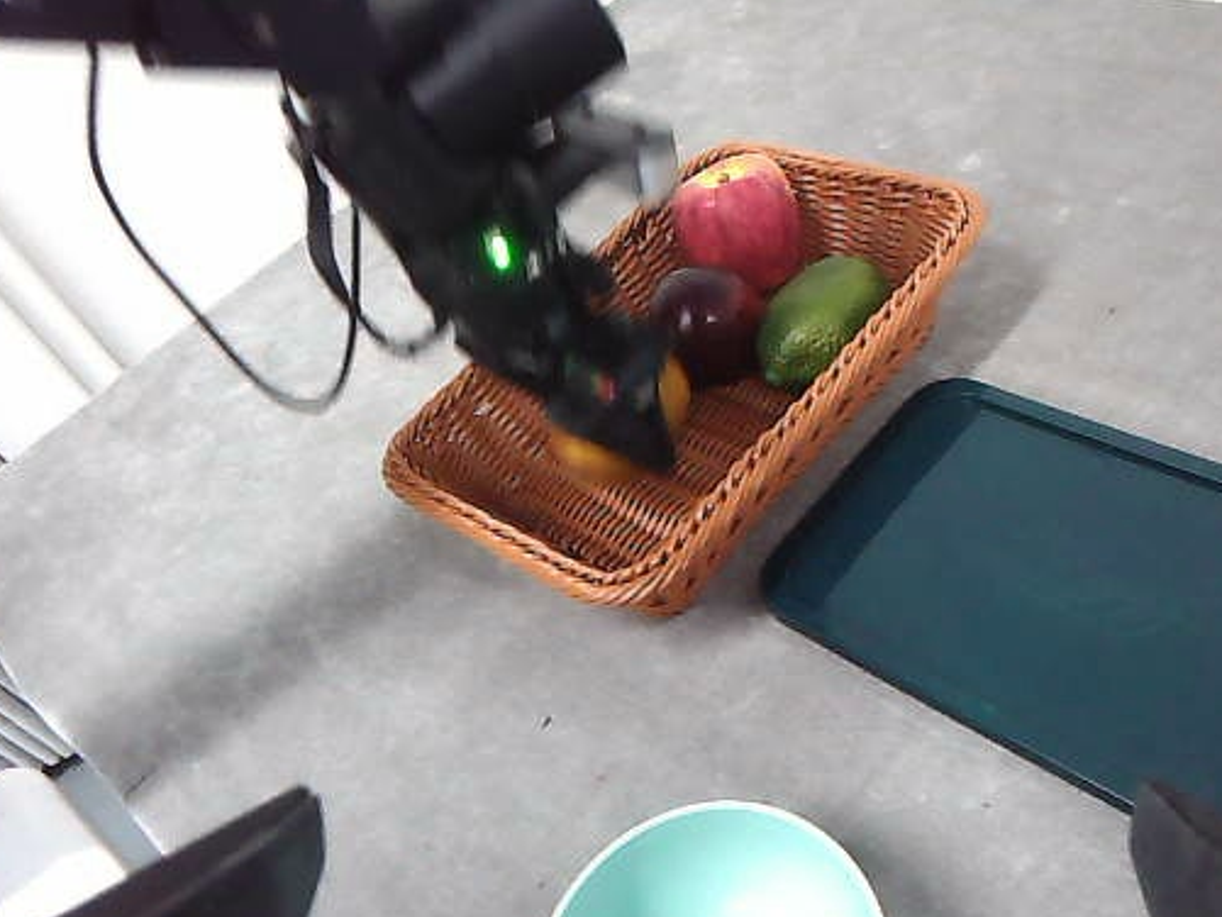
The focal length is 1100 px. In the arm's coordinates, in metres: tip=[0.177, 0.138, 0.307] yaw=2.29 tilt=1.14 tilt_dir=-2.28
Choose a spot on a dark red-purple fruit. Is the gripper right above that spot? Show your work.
Dark red-purple fruit: pixel (708, 313)
Spot straight below the gripper: below the picture
Error right in the picture ≈ -0.069 m
Error up in the picture ≈ 0.395 m
Picture right, in the arm's axes = (cos(yaw), sin(yaw)) = (cos(2.29), sin(2.29)) = (-0.659, 0.752)
Picture up, in the arm's axes = (-sin(yaw), cos(yaw)) = (-0.752, -0.659)
Move = error right * picture right + error up * picture up = -0.069 * (-0.659, 0.752) + 0.395 * (-0.752, -0.659) = (-0.252, -0.312) m
Goal = tip + move = (0.177, 0.138) + (-0.252, -0.312) = (-0.075, -0.174) m
Distance to move = sqrt((-0.252)^2 + (-0.312)^2) = 0.401 m
Lined up (within 0.02 m)? 0.401 >= 0.02, so no
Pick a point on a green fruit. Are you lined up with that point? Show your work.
Green fruit: pixel (815, 313)
Spot straight below the gripper: below the picture
Error right in the picture ≈ -0.017 m
Error up in the picture ≈ 0.383 m
Picture right, in the arm's axes = (cos(yaw), sin(yaw)) = (cos(2.29), sin(2.29)) = (-0.659, 0.752)
Picture up, in the arm's axes = (-sin(yaw), cos(yaw)) = (-0.752, -0.659)
Move = error right * picture right + error up * picture up = -0.017 * (-0.659, 0.752) + 0.383 * (-0.752, -0.659) = (-0.277, -0.265) m
Goal = tip + move = (0.177, 0.138) + (-0.277, -0.265) = (-0.100, -0.127) m
Distance to move = sqrt((-0.277)^2 + (-0.265)^2) = 0.383 m
Lined up (within 0.02 m)? 0.383 >= 0.02, so no
